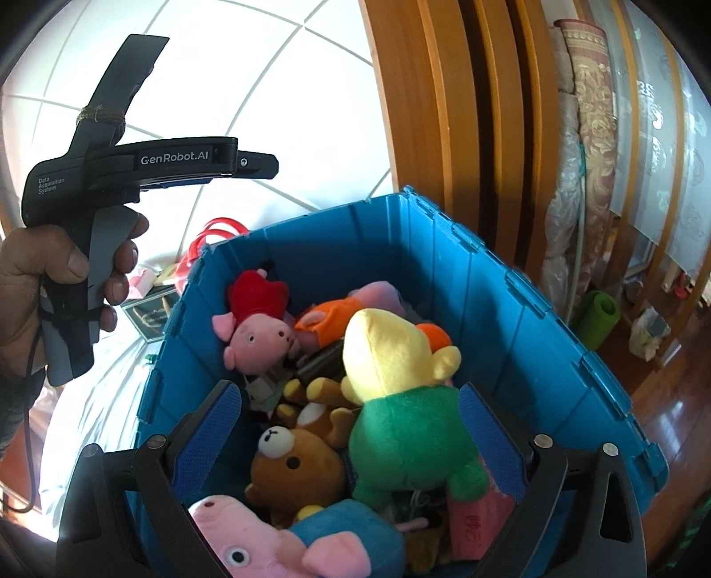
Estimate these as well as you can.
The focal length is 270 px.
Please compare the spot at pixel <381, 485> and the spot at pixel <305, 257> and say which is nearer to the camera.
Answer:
The spot at pixel <381, 485> is nearer.
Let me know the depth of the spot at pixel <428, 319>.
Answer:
About 49.4 cm.
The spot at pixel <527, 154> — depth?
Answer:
Roughly 55.8 cm from the viewpoint.
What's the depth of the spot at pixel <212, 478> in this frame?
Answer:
The spot at pixel <212, 478> sits about 23.6 cm away.
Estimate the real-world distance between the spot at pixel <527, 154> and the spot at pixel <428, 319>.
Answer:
Roughly 56.6 cm in a straight line.
